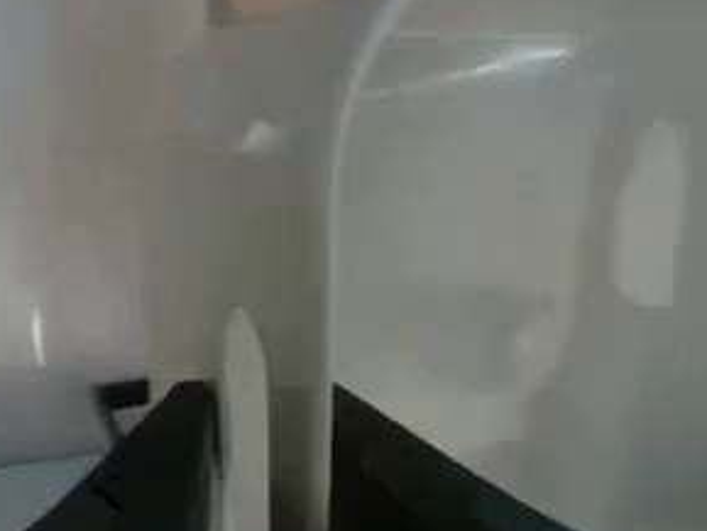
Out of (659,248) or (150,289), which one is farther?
(150,289)

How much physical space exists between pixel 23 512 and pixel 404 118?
0.566 ft

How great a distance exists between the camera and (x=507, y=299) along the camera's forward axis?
8.31 inches

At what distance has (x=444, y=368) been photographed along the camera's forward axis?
207mm

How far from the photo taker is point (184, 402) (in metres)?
0.09

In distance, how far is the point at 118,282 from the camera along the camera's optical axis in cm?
30.0

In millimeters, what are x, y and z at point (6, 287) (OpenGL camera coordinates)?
(-128, -8, -278)

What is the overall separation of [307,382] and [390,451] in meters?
0.01

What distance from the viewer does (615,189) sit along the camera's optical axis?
0.705 feet

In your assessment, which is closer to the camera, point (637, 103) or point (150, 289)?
point (637, 103)

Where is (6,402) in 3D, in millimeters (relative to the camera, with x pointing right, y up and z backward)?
(-133, -53, -288)

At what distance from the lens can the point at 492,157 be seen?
0.20 meters

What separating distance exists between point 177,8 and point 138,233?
0.278 feet

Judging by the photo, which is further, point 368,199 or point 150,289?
point 150,289

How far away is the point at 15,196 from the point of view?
10.77 inches

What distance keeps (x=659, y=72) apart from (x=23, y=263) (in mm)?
211

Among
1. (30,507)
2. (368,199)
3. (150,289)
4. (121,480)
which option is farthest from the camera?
(150,289)

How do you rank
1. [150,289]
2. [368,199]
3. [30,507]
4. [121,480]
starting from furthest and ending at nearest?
1. [150,289]
2. [30,507]
3. [368,199]
4. [121,480]

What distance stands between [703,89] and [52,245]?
21.0 cm

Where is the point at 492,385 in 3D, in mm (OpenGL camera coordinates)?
(35, -31, -214)

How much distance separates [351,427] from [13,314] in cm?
22.9

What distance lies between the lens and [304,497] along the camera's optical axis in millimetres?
91

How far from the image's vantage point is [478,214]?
0.20 m
